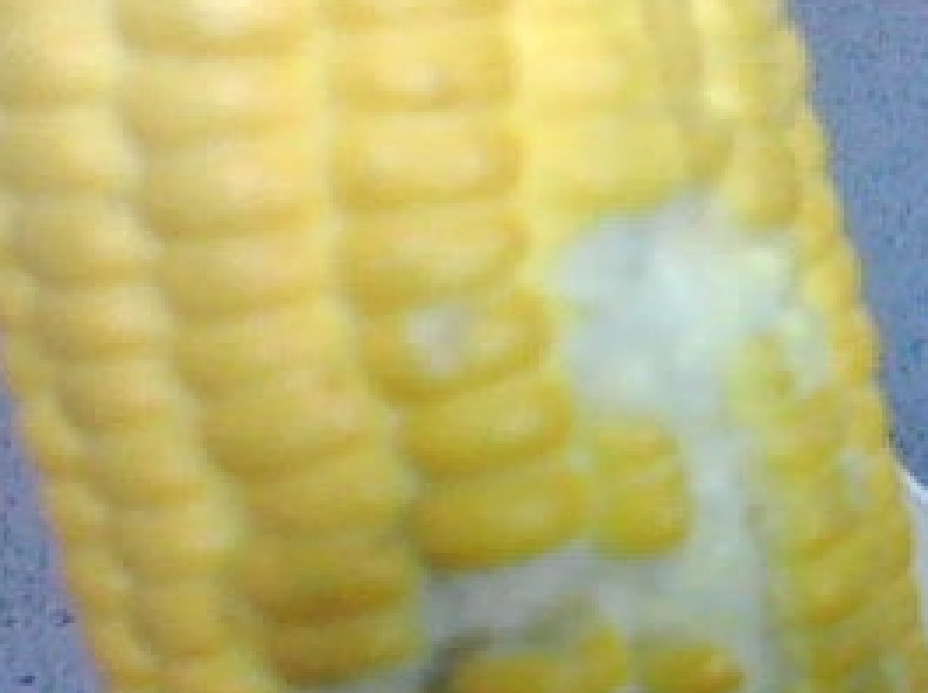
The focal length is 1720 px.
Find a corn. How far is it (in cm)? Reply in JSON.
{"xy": [386, 155], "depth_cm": 7.5}
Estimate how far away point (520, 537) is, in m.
0.08
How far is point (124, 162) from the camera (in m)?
0.07
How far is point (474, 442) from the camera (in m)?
0.08
